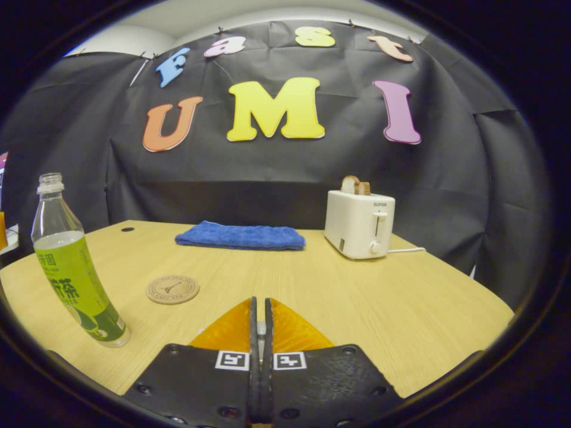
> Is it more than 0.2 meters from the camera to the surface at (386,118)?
Yes
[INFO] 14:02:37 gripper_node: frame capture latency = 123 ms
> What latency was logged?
The logged frame capture latency was 123 ms.
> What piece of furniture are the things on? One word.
Table
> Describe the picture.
A gripper faces a light wooden table with a green-labelled bottle, a round coaster, a folded blue towel and a white toaster holding bread, in front of a black backdrop with colourful letters.
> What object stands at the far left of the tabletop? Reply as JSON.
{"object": "bottle"}
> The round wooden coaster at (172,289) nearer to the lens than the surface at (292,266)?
Yes
